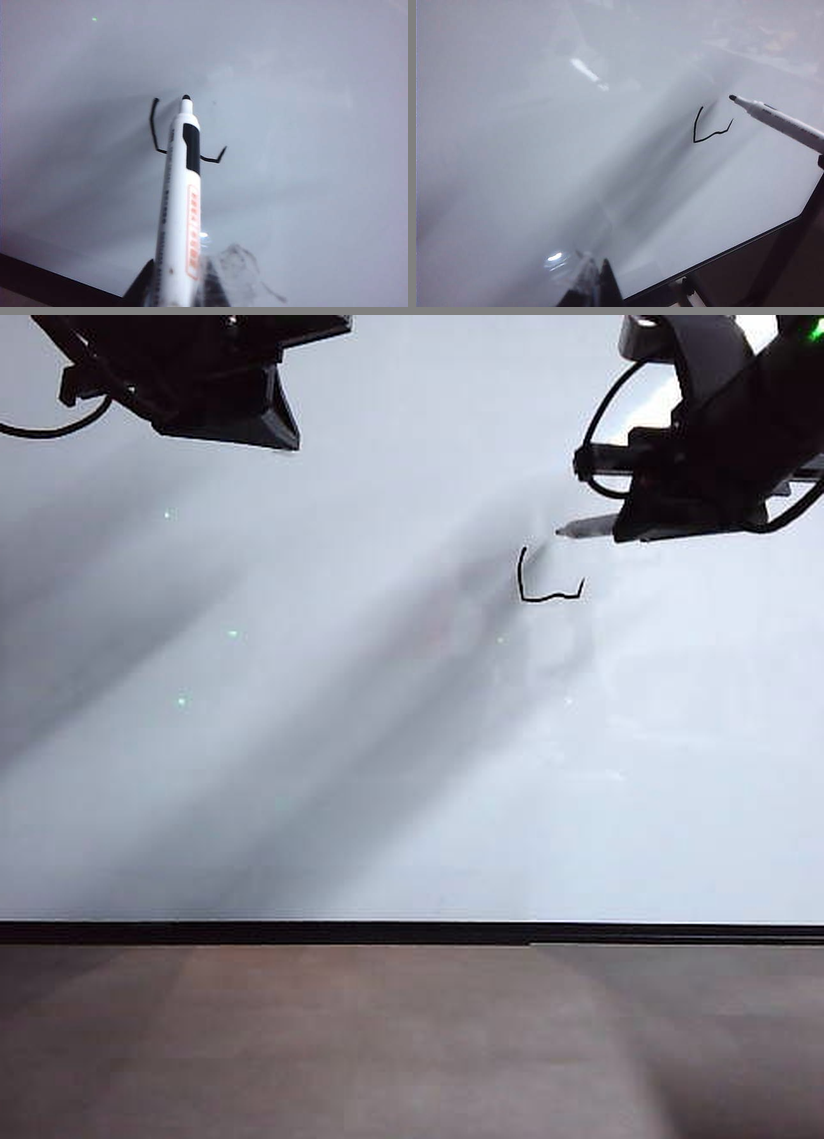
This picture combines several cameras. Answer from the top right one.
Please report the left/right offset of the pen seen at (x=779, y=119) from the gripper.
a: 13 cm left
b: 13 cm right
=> b
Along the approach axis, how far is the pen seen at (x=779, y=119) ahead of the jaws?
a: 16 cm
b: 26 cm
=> a
